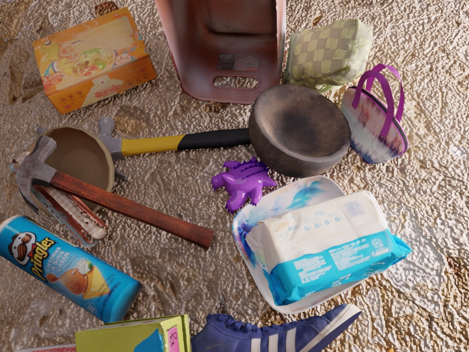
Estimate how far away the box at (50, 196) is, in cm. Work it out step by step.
Opposite edges: (15, 158), (99, 241)
Real size ≈ 18.2 cm
Size in the image = √((99 - 15)² + (241 - 158)²) = 118 px
Focal length ≈ 450 px
Distance = focal length · real size / size in the image = 450 · 18.2 / 118 = 69.4 cm
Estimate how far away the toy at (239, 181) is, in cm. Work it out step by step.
Opposite edges: (226, 208), (271, 178)
Real size ≈ 8.7 cm
Size in the image = √((271 - 226)² + (208 - 178)²) = 54 px
Distance = focal length · real size / size in the image = 450 · 8.7 / 54 = 72.5 cm
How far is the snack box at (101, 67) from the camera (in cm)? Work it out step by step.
Opposite edges: (41, 79), (143, 41)
Real size ≈ 20.8 cm
Size in the image = √((143 - 41)² + (79 - 41)²) = 109 px
Distance = focal length · real size / size in the image = 450 · 20.8 / 109 = 85.9 cm
